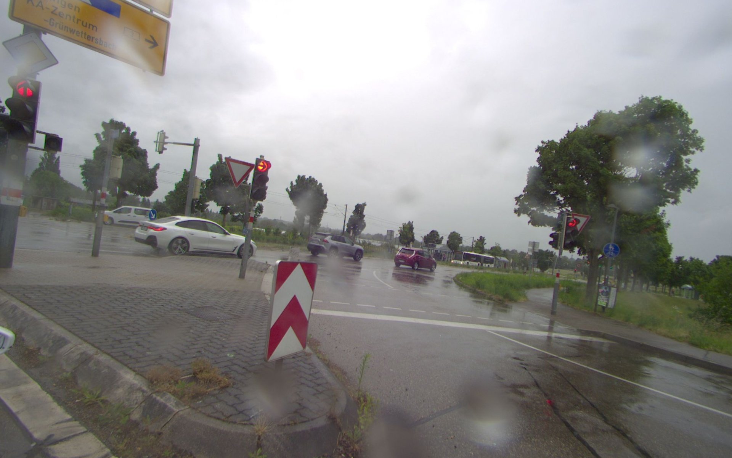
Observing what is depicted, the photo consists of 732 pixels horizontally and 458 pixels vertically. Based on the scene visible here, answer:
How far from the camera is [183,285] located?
813 centimetres

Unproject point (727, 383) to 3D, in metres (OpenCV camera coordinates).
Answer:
(6.81, 2.63, 7.11)

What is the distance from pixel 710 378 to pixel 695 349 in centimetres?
324

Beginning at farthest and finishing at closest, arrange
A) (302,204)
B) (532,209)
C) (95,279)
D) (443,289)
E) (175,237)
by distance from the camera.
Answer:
(302,204) → (532,209) → (443,289) → (175,237) → (95,279)

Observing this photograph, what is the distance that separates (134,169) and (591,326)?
3974 cm

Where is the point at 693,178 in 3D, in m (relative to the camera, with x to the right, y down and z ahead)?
(14.59, -2.64, 16.86)

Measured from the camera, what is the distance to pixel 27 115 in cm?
686

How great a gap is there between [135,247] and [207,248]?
2.56 m

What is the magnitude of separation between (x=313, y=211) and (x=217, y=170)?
46.3ft

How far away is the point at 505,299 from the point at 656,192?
8.04 meters

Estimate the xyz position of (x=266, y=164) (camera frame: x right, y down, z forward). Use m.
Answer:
(-2.80, -1.99, 10.45)

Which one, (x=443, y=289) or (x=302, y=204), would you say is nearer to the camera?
(x=443, y=289)

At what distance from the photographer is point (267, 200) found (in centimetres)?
1052

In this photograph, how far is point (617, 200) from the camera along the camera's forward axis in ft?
65.3

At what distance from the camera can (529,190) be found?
68.8 ft

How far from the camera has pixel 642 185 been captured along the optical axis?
53.7ft

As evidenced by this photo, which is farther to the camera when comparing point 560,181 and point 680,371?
point 560,181

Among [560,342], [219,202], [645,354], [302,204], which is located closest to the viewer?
[560,342]

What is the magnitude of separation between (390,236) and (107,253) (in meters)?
53.2

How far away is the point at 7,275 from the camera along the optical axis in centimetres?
672

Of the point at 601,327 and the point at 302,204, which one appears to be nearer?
the point at 601,327

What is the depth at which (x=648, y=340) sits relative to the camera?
400 inches

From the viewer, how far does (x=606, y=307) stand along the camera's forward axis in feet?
52.3
